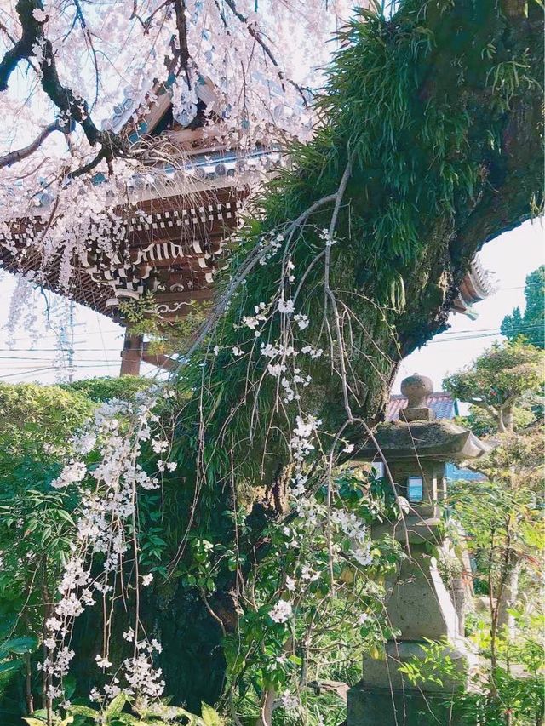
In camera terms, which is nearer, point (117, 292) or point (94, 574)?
point (94, 574)

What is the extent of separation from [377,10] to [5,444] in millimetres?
2696

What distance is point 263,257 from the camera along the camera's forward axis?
7.25 ft

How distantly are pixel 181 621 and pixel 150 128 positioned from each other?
18.5ft

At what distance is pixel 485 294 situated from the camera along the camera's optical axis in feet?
15.2

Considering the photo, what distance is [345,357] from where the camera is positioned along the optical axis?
2186mm

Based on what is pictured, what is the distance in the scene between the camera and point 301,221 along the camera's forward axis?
2.15 metres

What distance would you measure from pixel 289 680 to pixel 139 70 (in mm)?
3477

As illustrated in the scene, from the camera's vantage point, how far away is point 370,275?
2.26 m

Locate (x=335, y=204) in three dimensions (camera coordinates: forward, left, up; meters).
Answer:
(2.19, -0.24, 0.61)

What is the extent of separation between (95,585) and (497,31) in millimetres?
2336

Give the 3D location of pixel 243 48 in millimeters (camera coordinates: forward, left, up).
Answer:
(3242, 168, 1794)

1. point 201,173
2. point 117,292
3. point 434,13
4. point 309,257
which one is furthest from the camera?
point 117,292

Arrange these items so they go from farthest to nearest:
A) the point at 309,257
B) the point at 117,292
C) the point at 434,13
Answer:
1. the point at 117,292
2. the point at 309,257
3. the point at 434,13

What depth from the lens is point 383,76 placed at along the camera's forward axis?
2.02m

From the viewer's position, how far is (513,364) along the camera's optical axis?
663 cm

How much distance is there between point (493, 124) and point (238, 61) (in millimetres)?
1984

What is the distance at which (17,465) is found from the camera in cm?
254

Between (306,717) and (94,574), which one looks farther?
(94,574)

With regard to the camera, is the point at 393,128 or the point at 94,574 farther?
the point at 94,574

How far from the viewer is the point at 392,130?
6.54 feet

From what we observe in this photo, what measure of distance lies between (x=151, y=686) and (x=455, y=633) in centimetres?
164

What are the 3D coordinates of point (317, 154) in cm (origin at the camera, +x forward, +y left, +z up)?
(225, -18, 83)
